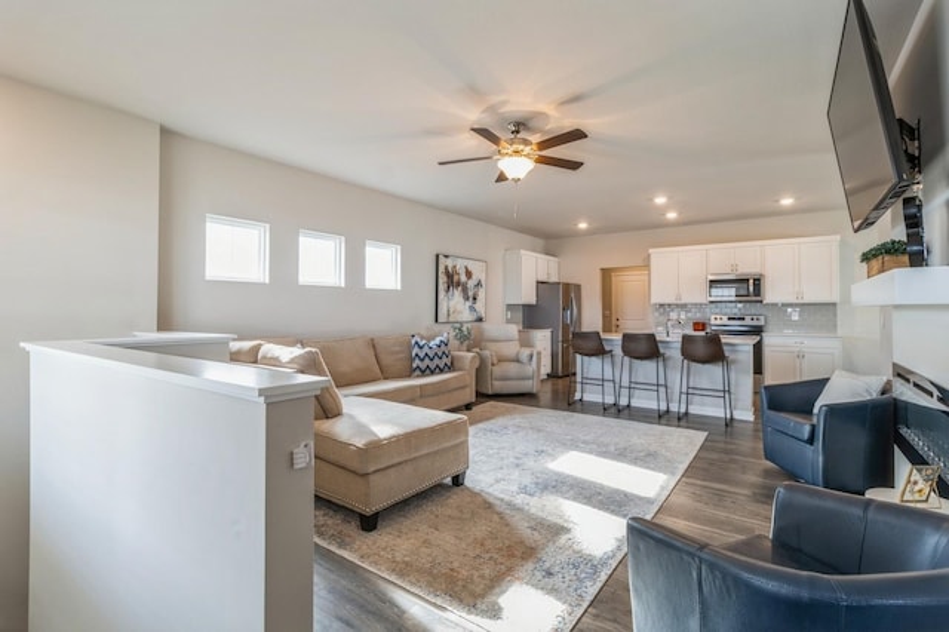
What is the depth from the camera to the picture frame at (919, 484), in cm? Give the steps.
Opposite edges: (898, 494), (939, 494)
True span across the view ≈ 14.9 cm
Apparent span = 939 - 898 = 41 px
Focal length ≈ 450 px
Distance = focal length * true span / apparent span = 450 * 14.9 / 41 = 163.5 cm
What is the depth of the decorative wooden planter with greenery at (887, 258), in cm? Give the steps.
Opposite edges: (860, 260), (907, 247)
True span across the view ≈ 22.5 cm
Apparent span = sqrt((907 - 860)^2 + (260 - 247)^2) = 49 px
Distance = focal length * true span / apparent span = 450 * 22.5 / 49 = 206.6 cm
